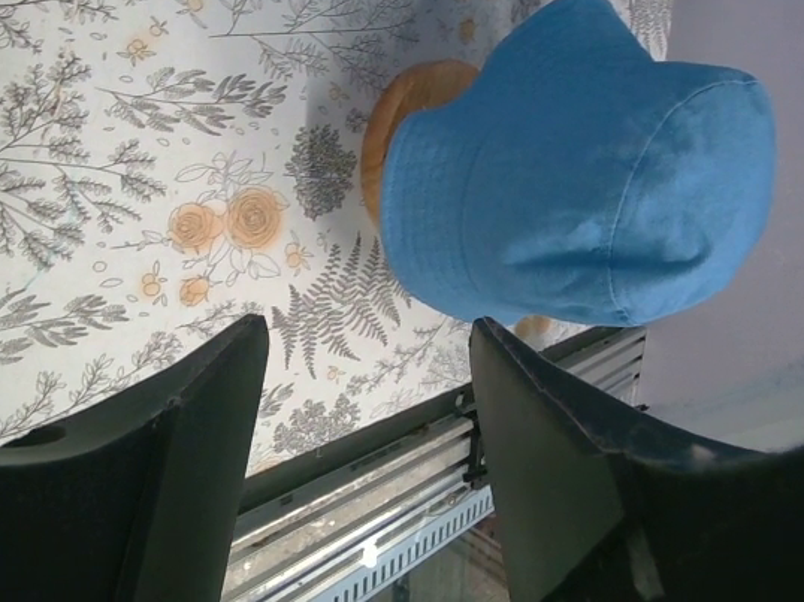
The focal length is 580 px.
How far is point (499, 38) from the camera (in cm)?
49.9
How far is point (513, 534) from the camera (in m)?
0.103
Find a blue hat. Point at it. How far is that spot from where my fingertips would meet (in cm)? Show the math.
Where the fingertips would meet: at (365, 324), depth ≈ 14.9 cm
Blue hat: at (591, 187), depth ≈ 28.0 cm
Ahead = object depth - fingertip depth = 28.0 - 14.9 = 13.1 cm
Right of the fingertips ≈ 10.5 cm
Down from the fingertips ≈ -5.0 cm
Distance = √(ahead² + right² + down²) = √(13.1² + 10.5² + (-5.0)²) = 17.5 cm
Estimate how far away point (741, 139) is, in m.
0.282
